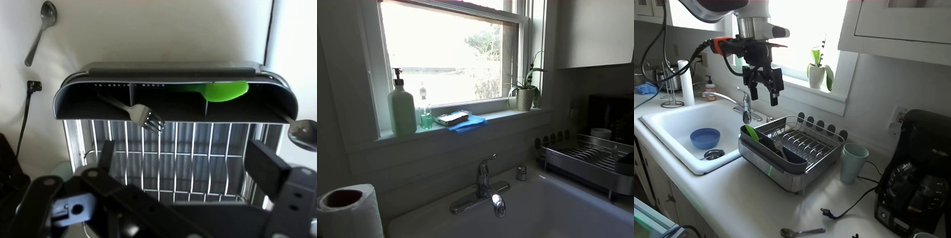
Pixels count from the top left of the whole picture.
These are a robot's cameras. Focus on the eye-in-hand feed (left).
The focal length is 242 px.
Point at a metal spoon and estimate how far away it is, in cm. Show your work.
Position in the image: (309, 135)
Opposite edges: (293, 142), (301, 120)
Apparent size = √((301 − 293)² + (142 − 120)²) = 23 px
True size ≈ 2.8 cm
Depth = focal length × true size ÷ apparent size = 242 × 2.8 ÷ 23 = 29.5 cm
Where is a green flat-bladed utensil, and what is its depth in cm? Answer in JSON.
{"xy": [226, 91], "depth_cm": 29.4}
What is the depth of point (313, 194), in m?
0.092
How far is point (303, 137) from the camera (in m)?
0.278
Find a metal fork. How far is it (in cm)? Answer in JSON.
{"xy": [141, 114], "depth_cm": 30.8}
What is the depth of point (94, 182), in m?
0.108
